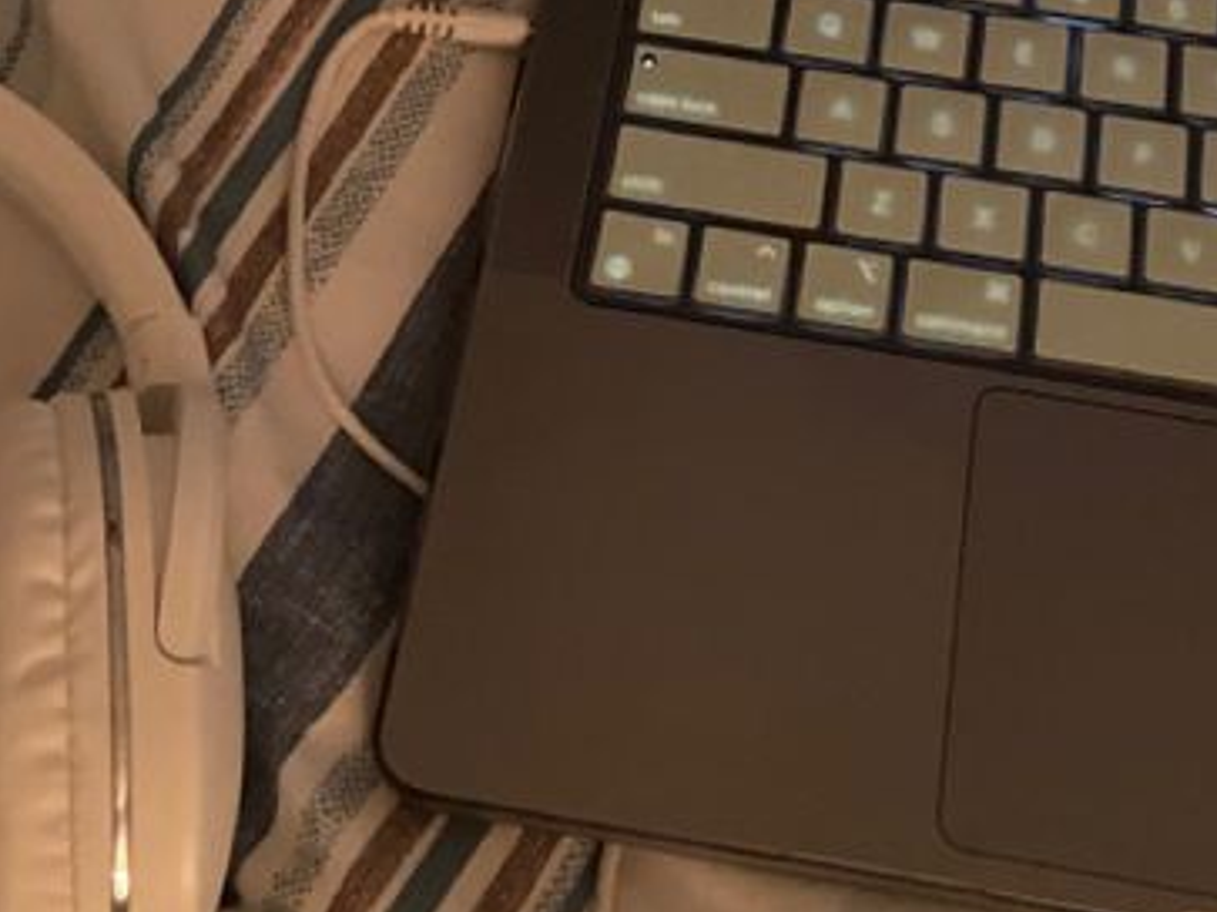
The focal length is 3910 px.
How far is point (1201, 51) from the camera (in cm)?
69.2
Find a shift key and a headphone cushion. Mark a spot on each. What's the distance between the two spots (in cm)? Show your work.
Shift key: at (719, 176), depth ≈ 67.6 cm
Headphone cushion: at (41, 699), depth ≈ 57.1 cm
Difference across the image ≈ 12.4 cm
Depth difference = 67.6 - 57.1 = 10.5 cm
Total distance = sqrt(difference across the image^2 + depth difference^2) = sqrt(12.4^2 + 10.5^2) = 16.2 cm
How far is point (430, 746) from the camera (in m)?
0.621
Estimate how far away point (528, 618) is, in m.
0.631
